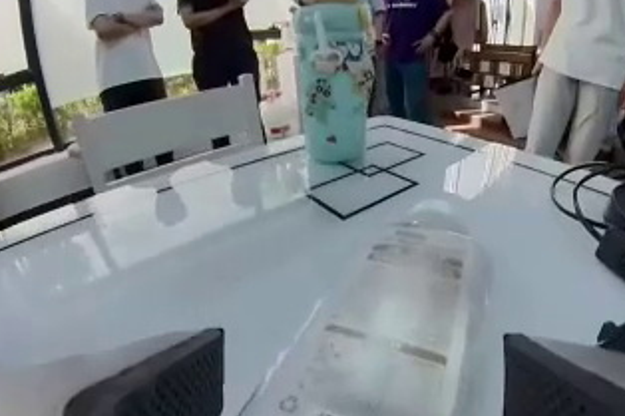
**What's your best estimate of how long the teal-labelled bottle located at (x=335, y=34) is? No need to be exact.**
17 centimeters

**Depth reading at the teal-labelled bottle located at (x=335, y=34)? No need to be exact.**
27 centimeters

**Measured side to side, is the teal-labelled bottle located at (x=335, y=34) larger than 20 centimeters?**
nope

